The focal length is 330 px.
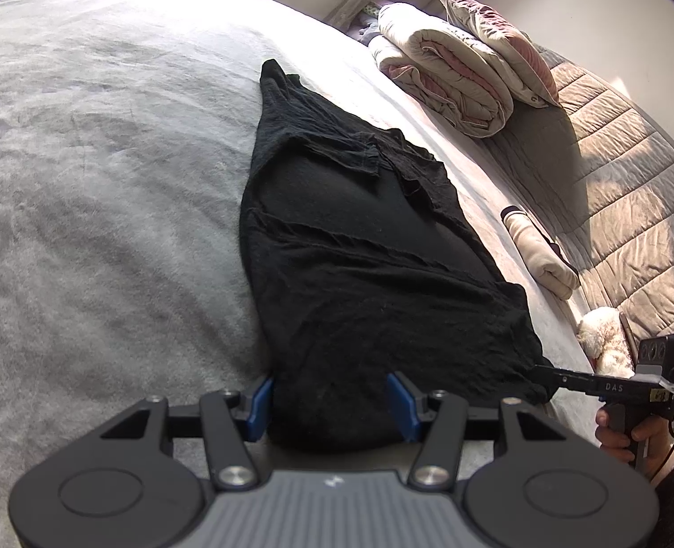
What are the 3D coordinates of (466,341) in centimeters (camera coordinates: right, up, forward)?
(10.7, -5.5, 25.8)

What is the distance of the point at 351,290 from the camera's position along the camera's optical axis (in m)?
0.21

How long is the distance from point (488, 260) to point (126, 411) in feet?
1.35

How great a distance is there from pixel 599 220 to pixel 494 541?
110.1 cm

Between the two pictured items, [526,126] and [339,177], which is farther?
[526,126]

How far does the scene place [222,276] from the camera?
0.17 m

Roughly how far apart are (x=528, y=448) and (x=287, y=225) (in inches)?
7.03

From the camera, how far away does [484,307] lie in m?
0.31

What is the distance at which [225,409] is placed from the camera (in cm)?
8.5

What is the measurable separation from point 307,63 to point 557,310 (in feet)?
2.15

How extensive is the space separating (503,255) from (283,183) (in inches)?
15.71

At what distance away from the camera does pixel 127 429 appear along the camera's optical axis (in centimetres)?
7.0

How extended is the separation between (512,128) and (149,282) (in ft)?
4.47

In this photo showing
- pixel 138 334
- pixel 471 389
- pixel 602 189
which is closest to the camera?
pixel 138 334

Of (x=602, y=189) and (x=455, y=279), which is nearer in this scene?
(x=455, y=279)

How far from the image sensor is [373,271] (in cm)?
23.4

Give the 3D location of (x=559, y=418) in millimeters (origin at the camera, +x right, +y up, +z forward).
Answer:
(273, -170, 311)

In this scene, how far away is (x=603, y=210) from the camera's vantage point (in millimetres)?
776

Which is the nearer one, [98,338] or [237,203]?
[98,338]

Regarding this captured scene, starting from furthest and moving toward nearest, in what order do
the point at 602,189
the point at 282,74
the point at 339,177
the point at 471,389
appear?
the point at 602,189 > the point at 282,74 > the point at 339,177 > the point at 471,389

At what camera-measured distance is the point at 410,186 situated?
373 millimetres

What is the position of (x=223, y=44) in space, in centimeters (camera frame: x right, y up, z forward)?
(-16.1, 33.7, 37.9)

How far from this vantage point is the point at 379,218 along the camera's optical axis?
29.6 centimetres
